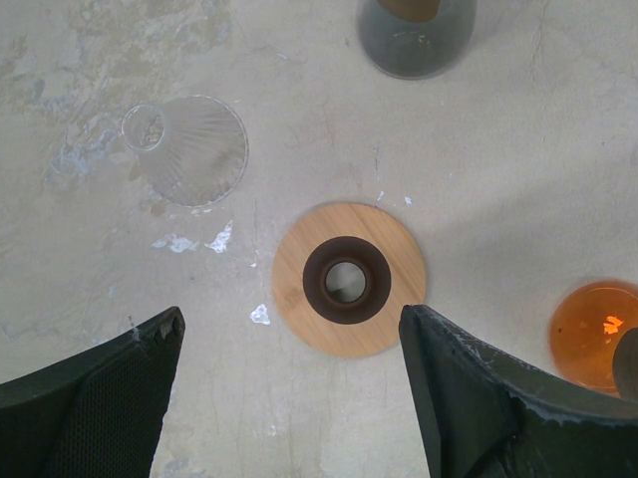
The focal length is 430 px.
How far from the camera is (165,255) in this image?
365mm

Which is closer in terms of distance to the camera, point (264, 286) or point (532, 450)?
point (532, 450)

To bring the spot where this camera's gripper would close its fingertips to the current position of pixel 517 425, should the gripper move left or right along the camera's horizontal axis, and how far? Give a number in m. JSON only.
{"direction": "right", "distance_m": 0.041}

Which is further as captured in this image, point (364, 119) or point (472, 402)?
point (364, 119)

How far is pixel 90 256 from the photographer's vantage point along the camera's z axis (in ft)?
1.227

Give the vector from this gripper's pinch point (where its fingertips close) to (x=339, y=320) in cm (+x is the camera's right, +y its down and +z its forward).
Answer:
(2.2, 3.7, 18.4)

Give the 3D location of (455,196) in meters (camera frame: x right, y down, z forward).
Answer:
(0.106, -0.033, 0.335)

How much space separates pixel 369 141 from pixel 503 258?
0.457ft

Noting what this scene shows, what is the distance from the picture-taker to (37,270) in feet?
1.248

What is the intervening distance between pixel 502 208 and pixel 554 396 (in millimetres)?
281

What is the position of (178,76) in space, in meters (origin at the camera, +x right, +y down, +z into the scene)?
(-0.119, -0.138, 0.363)

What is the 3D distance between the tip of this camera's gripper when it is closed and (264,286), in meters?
0.210

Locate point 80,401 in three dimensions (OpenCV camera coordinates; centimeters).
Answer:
(-4.7, 3.2, 8.4)

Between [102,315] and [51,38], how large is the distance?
0.817 feet

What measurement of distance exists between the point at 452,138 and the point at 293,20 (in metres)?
0.161

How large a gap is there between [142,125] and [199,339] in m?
0.189

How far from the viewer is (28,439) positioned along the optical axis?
0.070 meters

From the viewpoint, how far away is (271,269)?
344mm

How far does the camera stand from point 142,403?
113 millimetres

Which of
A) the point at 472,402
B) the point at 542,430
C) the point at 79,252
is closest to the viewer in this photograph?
the point at 542,430

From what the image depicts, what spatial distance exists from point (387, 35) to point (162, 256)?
0.814ft

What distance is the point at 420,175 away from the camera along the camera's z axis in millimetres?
338

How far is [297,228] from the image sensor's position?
0.340 meters

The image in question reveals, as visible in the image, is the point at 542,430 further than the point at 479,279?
No

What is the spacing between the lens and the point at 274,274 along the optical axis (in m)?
0.343

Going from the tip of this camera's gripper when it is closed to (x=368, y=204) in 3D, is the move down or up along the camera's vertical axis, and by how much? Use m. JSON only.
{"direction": "up", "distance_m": 0.054}

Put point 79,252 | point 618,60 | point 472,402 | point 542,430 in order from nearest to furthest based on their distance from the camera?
point 542,430 → point 472,402 → point 618,60 → point 79,252
